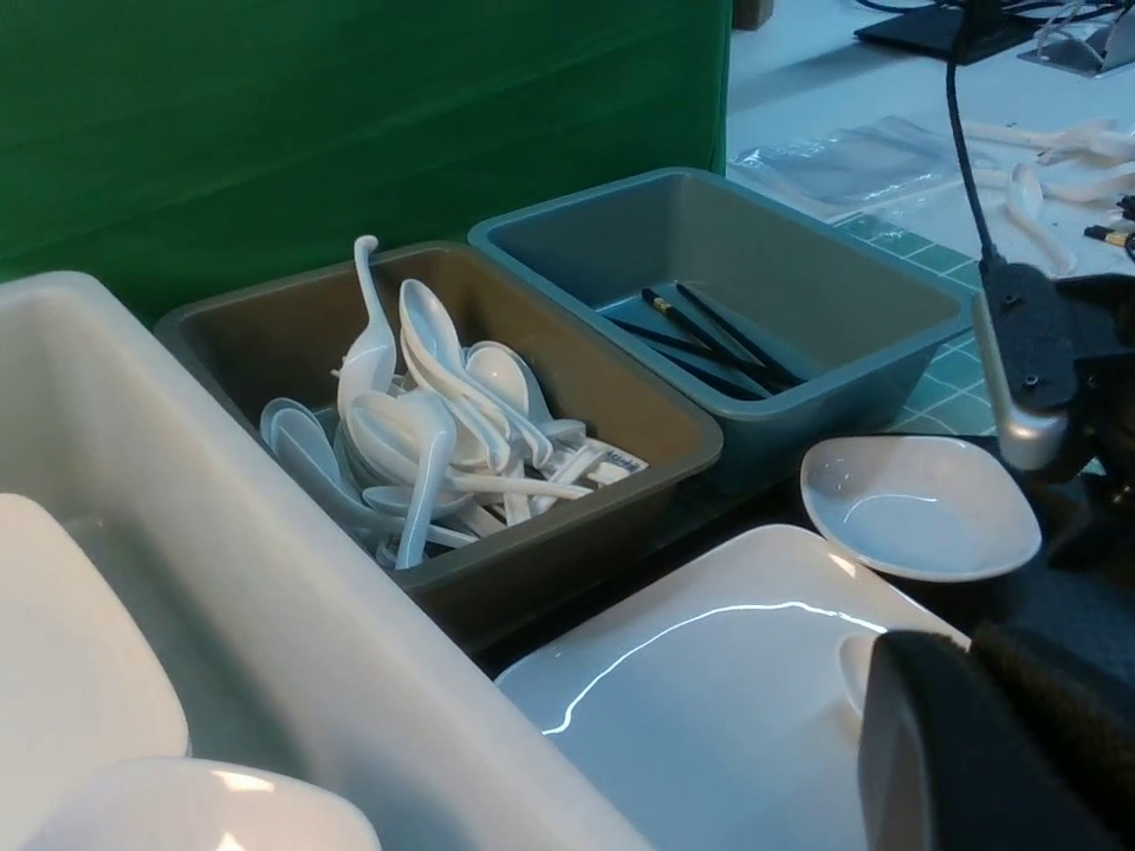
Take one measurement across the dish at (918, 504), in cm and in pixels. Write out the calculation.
True size ≈ 12.8 cm
Opposite edges: (806, 509), (1030, 509)
Size in pixels = 1030 − 806 = 224 px
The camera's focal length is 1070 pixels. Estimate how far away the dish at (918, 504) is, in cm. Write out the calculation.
Depth = focal length × true size ÷ size in pixels = 1070 × 12.8 ÷ 224 = 61.1 cm
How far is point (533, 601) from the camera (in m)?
0.559
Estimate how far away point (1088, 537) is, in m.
0.548
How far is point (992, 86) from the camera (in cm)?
135.6
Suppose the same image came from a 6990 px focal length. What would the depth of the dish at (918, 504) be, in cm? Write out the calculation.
Depth = focal length × true size ÷ size in pixels = 6990 × 12.8 ÷ 224 = 399.4 cm
